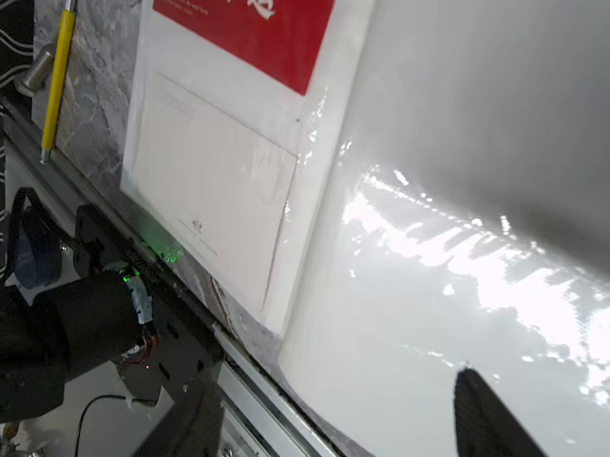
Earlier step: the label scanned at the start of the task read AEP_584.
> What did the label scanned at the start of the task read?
AEP_584
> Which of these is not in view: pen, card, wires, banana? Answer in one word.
Banana
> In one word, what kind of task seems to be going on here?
Manipulation
> How far ahead along the tool axis is the cream card seen at (209, 187) from the TCP, in cm? Digits only.
15.4
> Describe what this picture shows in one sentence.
A wrist camera looks down at a glossy white surface beside a clear sleeve holding a red card and a cream card, with a yellow pen, a grey marbled surface and dark robot parts with wires along the left side.
> left or right of the gripper, the cream card seen at (209, 187)?
left
